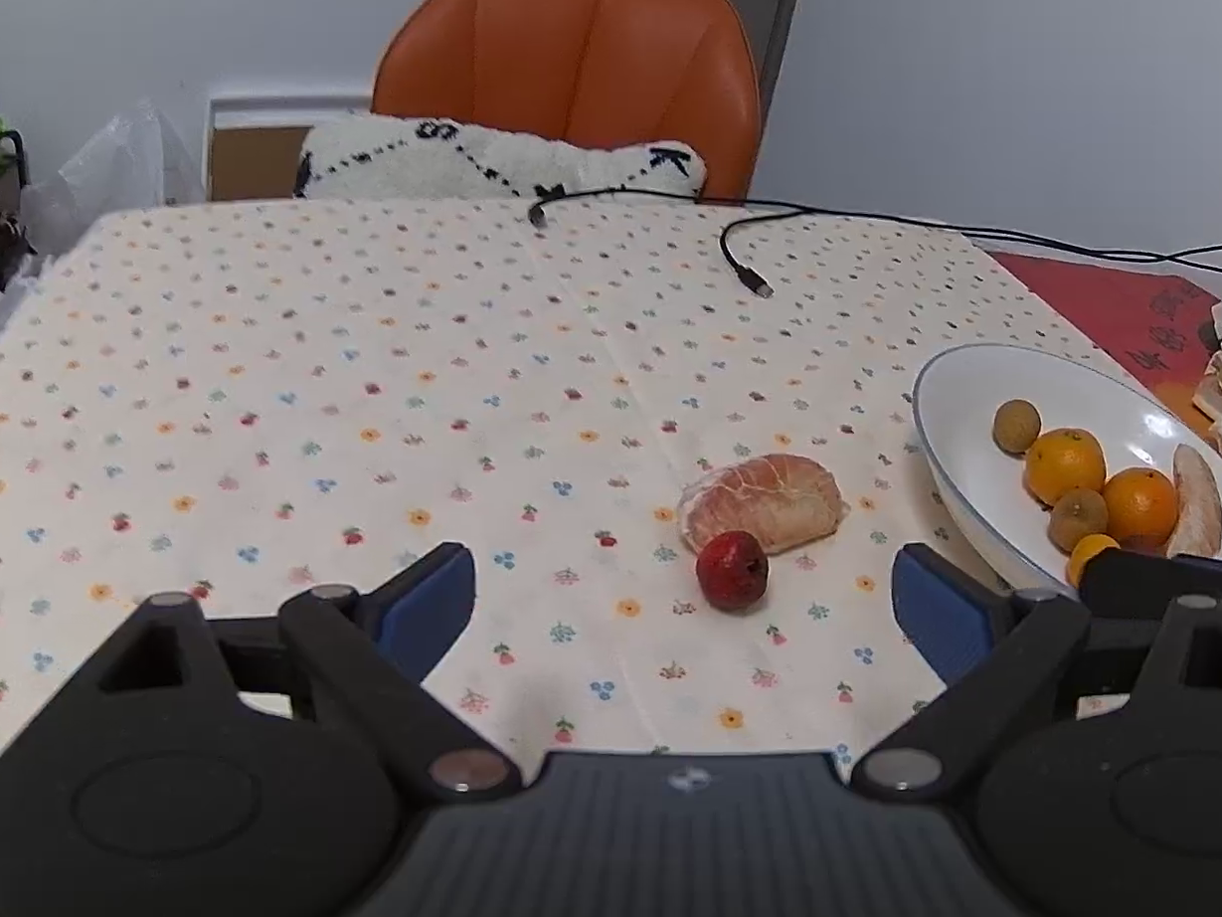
> Which way should the camera pan to push the small round tan fruit @ (1078,514) further from the centre of the view, right or left?
left
> After the small round tan fruit @ (1078,514) and the small red fruit @ (730,568) trade places, the small red fruit @ (730,568) ends up on which side of where it started in the image, left or right?
right
